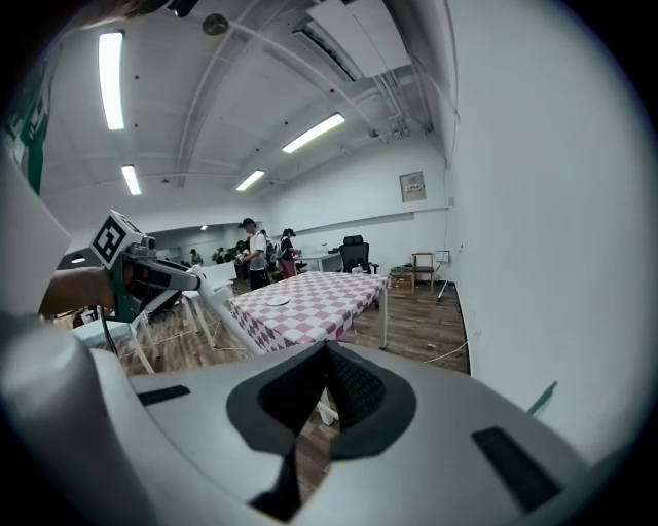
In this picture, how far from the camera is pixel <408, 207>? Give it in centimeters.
Roughly 270.6 cm from the viewpoint.
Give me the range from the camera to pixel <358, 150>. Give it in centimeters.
Close to 295.2 cm.
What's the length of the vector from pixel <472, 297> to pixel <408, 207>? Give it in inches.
Close to 83.5 in.
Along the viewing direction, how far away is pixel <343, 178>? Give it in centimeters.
Approximately 332.5 cm.
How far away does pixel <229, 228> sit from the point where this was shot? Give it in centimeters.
I'd estimate 555.5 cm.
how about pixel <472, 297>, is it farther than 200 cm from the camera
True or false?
False
